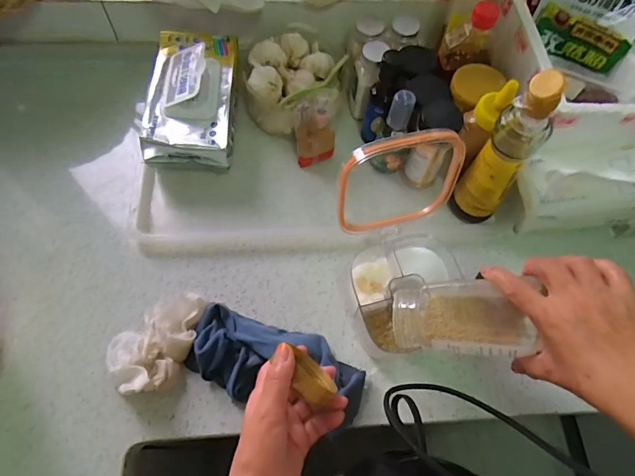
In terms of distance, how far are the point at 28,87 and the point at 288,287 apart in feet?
1.770

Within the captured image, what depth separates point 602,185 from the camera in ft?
1.822

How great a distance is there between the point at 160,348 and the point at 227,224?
0.624ft

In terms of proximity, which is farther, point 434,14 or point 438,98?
point 434,14

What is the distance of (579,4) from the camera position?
59.9cm

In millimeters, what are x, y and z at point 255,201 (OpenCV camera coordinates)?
(-90, -53, 632)

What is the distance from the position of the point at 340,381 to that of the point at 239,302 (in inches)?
6.51

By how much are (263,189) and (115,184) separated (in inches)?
8.41

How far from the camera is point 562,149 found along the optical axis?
0.565m

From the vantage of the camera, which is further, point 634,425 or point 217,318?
point 217,318

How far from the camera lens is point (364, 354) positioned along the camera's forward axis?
0.550 meters

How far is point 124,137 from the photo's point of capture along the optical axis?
0.669m

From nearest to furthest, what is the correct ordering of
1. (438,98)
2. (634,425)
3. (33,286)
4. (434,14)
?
(634,425) → (33,286) → (438,98) → (434,14)

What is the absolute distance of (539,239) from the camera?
0.641m

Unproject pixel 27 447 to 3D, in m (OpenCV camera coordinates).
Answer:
(-0.324, 0.234, 0.487)

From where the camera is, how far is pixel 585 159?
0.572 metres

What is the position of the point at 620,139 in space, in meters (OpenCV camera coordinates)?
(0.386, -0.125, 0.556)

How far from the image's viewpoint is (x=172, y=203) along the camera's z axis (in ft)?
2.060

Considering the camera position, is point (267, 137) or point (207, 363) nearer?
point (207, 363)

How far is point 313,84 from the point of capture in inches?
25.54

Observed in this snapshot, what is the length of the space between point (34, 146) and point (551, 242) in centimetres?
78.0

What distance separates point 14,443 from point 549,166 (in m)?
0.726

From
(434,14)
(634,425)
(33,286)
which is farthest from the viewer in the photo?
(434,14)
